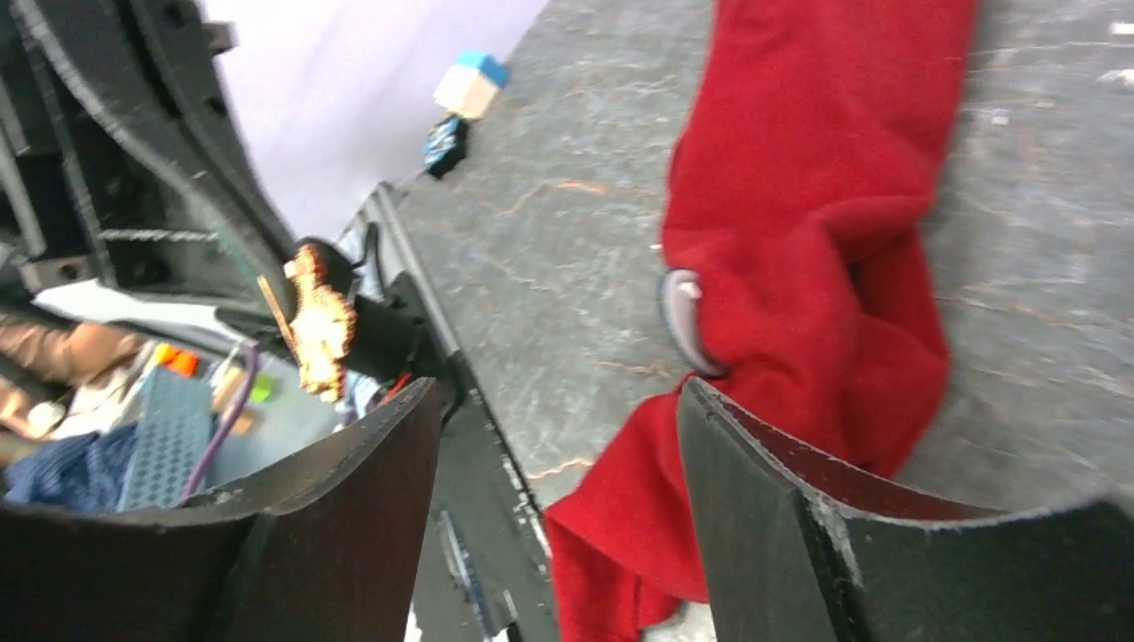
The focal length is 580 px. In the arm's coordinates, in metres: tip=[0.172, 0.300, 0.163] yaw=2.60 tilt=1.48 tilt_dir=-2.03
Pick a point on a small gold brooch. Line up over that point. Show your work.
Small gold brooch: at (318, 328)
Going straight down, the gripper lands at: (789, 505)
Gap right in the picture ≈ -0.059 m
Gap up in the picture ≈ 0.023 m
Picture right, in the arm's axes = (cos(yaw), sin(yaw)) = (cos(2.60), sin(2.60)) = (-0.857, 0.516)
Picture up, in the arm's axes = (-sin(yaw), cos(yaw)) = (-0.516, -0.857)
Move = gap right × picture right + gap up × picture up = -0.059 × (-0.857, 0.516) + 0.023 × (-0.516, -0.857) = (0.039, -0.050) m
Target = tip + move = (0.172, 0.300) + (0.039, -0.050) = (0.211, 0.250) m
Length of the move = √(0.039² + (-0.050)²) = 0.063 m
Lined up before the move (within 0.02 m)? 0.063 ≥ 0.02, so no
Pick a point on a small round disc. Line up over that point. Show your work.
Small round disc: at (682, 314)
Going straight down, the gripper lands at: (789, 505)
Gap right in the picture ≈ 0.012 m, ignoring height (the point only appears left of the landing spot because of the viewpoint)
Gap up in the picture ≈ 0.042 m
Picture right, in the arm's axes = (cos(yaw), sin(yaw)) = (cos(2.60), sin(2.60)) = (-0.857, 0.516)
Picture up, in the arm's axes = (-sin(yaw), cos(yaw)) = (-0.516, -0.857)
Move = gap right × picture right + gap up × picture up = 0.012 × (-0.857, 0.516) + 0.042 × (-0.516, -0.857) = (-0.032, -0.030) m
Target = tip + move = (0.172, 0.300) + (-0.032, -0.030) = (0.140, 0.270) m
Length of the move = √((-0.032)² + (-0.030)²) = 0.044 m
Lined up before the move (within 0.02 m)? 0.044 ≥ 0.02, so no
